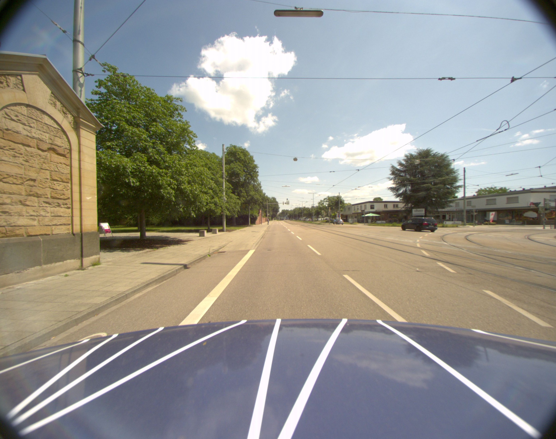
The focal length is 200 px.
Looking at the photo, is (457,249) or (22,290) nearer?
(22,290)

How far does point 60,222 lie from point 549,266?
592 inches

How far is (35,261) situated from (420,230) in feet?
94.9

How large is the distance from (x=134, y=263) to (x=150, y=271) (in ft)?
4.92

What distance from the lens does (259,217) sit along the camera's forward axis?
161 ft

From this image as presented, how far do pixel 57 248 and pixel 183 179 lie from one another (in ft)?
19.8

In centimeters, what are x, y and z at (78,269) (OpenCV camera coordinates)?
(-580, 138, 565)

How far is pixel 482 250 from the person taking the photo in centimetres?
955

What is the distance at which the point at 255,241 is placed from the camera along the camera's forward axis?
1429 cm

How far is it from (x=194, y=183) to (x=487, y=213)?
222ft

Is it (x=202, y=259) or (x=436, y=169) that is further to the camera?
(x=436, y=169)

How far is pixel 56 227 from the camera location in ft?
17.0

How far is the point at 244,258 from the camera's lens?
8.44 meters

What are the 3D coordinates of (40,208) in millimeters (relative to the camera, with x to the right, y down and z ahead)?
(-5896, -336, 4819)

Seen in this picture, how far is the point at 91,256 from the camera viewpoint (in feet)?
19.7

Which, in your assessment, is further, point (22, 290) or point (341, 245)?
point (341, 245)

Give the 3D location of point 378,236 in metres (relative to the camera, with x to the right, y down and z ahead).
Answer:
(8.71, 1.27, 17.07)

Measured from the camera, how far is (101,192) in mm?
7847

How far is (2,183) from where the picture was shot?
13.6ft

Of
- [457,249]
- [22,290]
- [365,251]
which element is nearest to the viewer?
[22,290]

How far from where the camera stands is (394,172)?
49825 millimetres

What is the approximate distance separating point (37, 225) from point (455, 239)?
21.4 m

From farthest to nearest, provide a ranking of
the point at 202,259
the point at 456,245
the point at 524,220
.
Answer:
the point at 524,220 > the point at 456,245 > the point at 202,259
